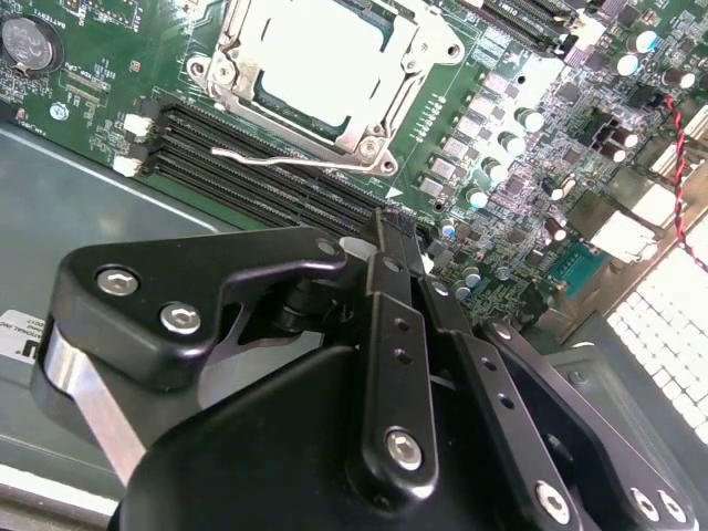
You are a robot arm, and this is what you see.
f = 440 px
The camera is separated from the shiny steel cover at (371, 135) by 0.196 m.
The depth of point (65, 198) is 0.182 m.
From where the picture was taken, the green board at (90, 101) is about 0.197 m away.
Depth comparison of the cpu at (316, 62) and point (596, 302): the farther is point (596, 302).
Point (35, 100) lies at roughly 0.197 m from the camera.
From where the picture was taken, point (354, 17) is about 0.170 m away.
